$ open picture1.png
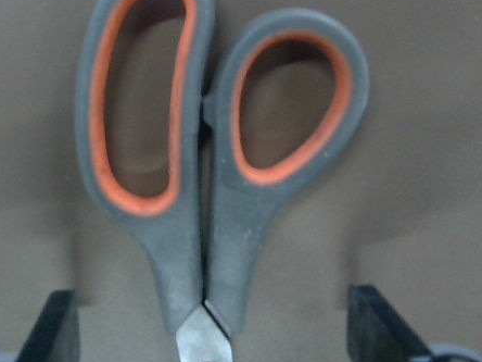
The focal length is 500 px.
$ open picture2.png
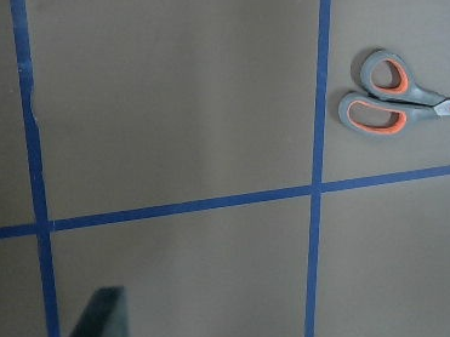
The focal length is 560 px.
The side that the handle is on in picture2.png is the right.
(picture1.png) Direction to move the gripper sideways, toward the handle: left.
